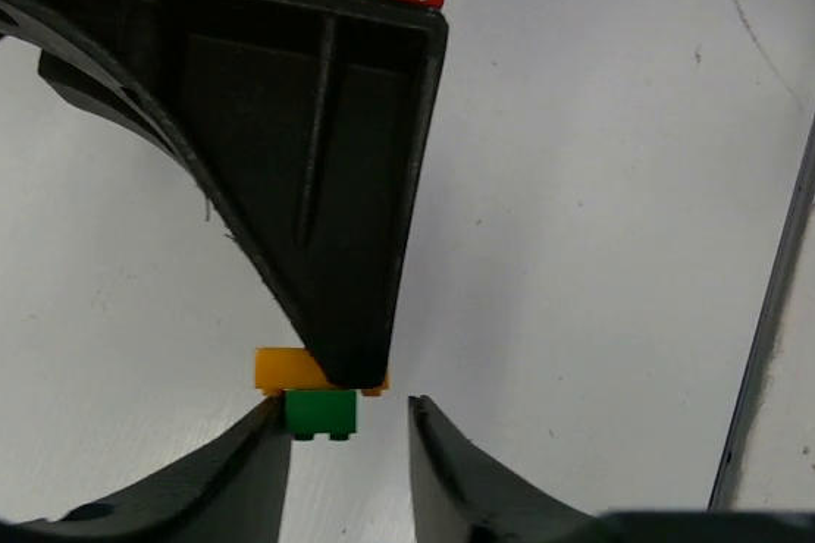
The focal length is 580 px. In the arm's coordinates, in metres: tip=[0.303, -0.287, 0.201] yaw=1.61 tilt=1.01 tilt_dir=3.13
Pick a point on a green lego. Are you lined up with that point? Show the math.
Green lego: pixel (322, 413)
Where the gripper would land, going straight down: (348, 405)
Error right in the picture ~ -0.006 m
Error up in the picture ~ -0.002 m
Picture right, in the arm's axes = (cos(yaw), sin(yaw)) = (cos(1.61), sin(1.61)) = (-0.039, 0.999)
Picture up, in the arm's axes = (-sin(yaw), cos(yaw)) = (-0.999, -0.039)
Move = error right * picture right + error up * picture up = -0.006 * (-0.039, 0.999) + (-0.002) * (-0.999, -0.039) = (0.002, -0.006) m
Goal = tip + move = (0.303, -0.287) + (0.002, -0.006) = (0.305, -0.293) m
Distance to move = sqrt(0.002**2 + (-0.006)**2) = 0.006 m
Lined up (within 0.02 m)? 0.006 < 0.02, so yes
